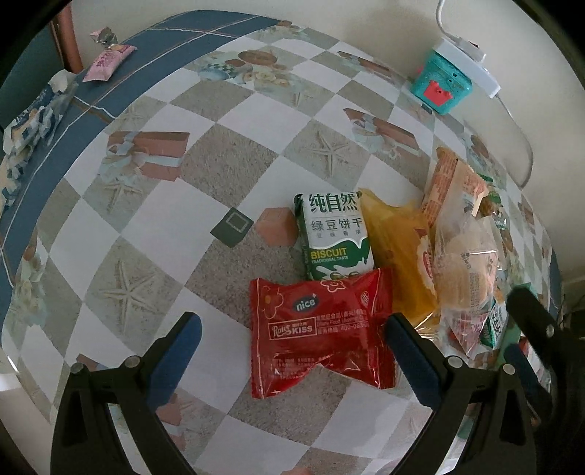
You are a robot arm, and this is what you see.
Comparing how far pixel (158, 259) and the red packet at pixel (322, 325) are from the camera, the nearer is the red packet at pixel (322, 325).
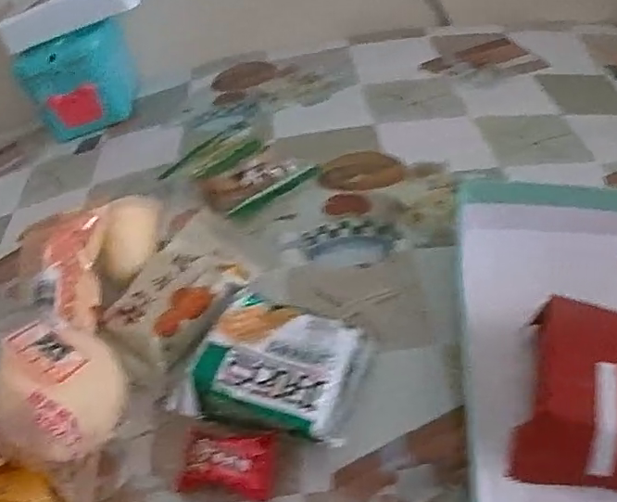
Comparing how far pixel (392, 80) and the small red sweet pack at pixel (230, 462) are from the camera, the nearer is the small red sweet pack at pixel (230, 462).
